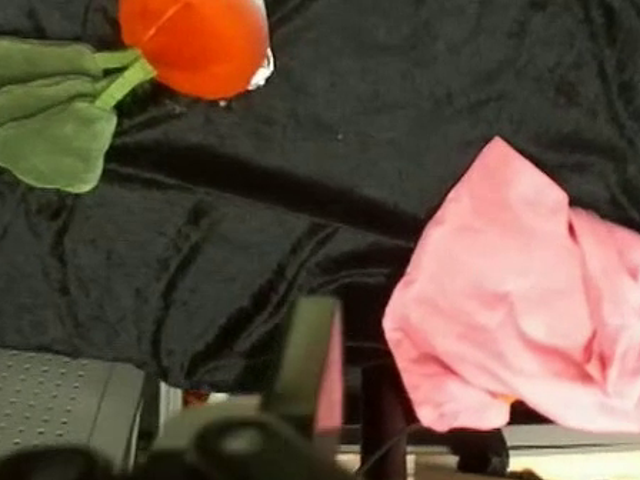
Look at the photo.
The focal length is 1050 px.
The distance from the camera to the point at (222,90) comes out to 0.58 metres.
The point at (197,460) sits 0.12 metres from the camera.
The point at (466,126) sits 0.65 metres from the camera.
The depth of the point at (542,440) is 1.26 metres.
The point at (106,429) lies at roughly 1.57 metres from the camera.
